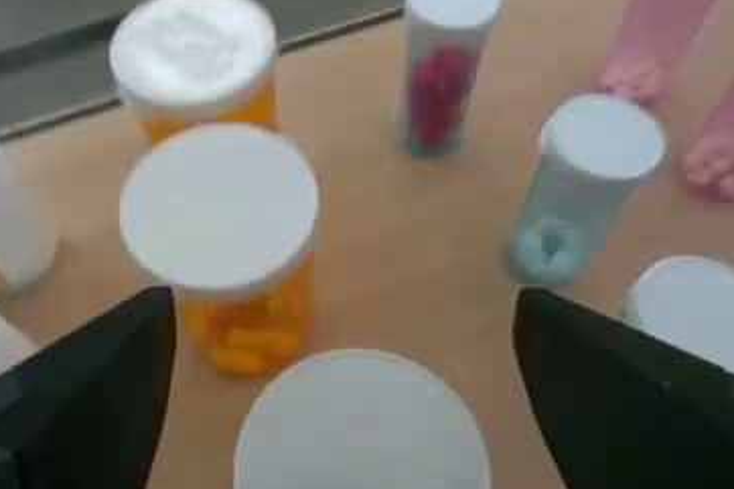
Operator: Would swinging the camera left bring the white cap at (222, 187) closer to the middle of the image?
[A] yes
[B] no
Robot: A
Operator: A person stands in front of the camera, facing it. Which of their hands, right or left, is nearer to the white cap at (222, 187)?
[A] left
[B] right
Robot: B
